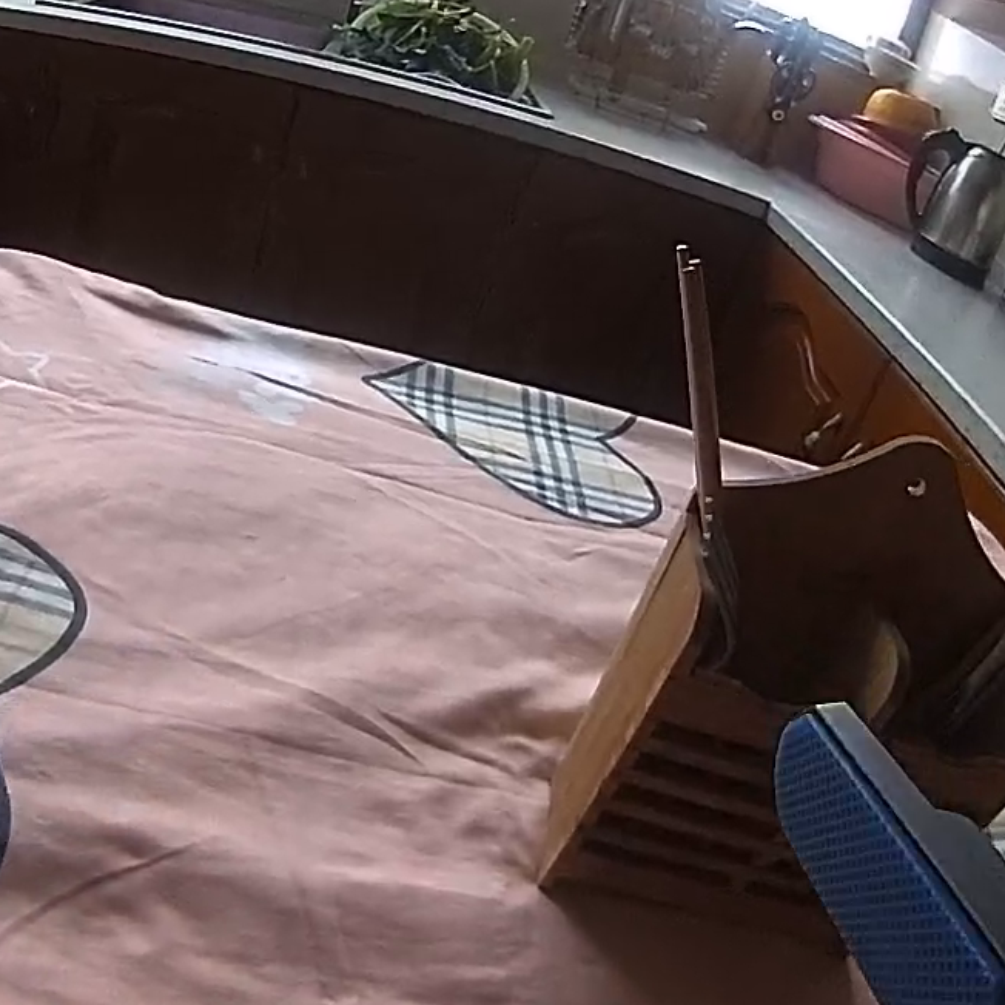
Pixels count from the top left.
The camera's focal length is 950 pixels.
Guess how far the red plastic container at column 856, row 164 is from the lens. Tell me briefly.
Close to 1559 millimeters.
